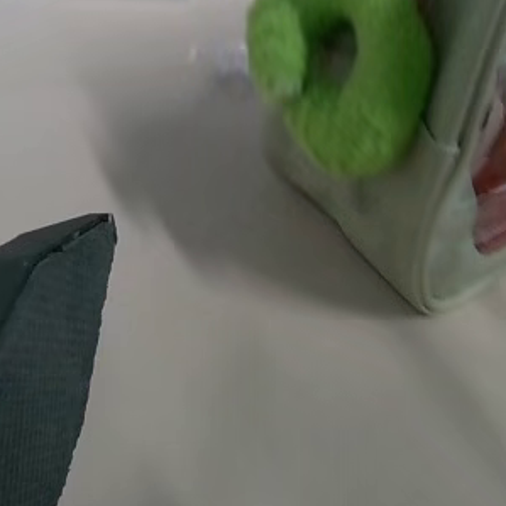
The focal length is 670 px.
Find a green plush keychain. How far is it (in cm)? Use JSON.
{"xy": [378, 109], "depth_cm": 19.1}
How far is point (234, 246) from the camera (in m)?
0.234
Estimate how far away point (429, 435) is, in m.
0.181
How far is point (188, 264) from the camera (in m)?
0.221
